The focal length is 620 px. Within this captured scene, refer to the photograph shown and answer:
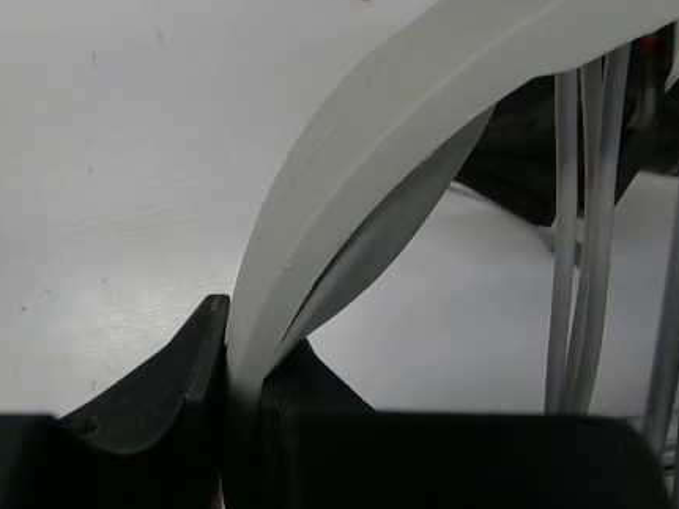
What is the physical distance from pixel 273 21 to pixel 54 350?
34.1 centimetres

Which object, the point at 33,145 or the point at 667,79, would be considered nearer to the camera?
the point at 667,79

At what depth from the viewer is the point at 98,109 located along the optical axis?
527mm

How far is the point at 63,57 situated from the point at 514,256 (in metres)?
0.427

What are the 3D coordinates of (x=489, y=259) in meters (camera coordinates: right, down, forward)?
(0.117, 0.004, 0.506)

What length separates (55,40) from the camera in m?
0.536

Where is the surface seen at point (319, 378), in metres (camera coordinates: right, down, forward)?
(-0.003, 0.018, 0.092)

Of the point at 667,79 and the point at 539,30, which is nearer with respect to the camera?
the point at 539,30

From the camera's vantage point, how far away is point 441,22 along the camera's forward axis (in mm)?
89

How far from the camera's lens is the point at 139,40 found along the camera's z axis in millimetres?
535

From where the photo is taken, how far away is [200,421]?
0.242 ft

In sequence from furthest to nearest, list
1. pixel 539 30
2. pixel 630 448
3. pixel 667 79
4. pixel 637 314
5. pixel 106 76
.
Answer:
pixel 106 76, pixel 637 314, pixel 667 79, pixel 539 30, pixel 630 448

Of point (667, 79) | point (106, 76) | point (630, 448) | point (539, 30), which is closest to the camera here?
point (630, 448)

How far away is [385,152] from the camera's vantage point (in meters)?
0.082

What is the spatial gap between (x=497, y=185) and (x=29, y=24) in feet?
1.507

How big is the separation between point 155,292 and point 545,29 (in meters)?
0.470

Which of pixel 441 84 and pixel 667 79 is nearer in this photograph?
pixel 441 84

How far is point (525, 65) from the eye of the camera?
7.8 cm

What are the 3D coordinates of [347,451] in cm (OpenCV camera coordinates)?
(0.0, 1.0, 3.3)

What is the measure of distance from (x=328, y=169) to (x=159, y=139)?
1.540 ft

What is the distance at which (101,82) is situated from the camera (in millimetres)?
531

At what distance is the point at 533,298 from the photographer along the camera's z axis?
0.501 m
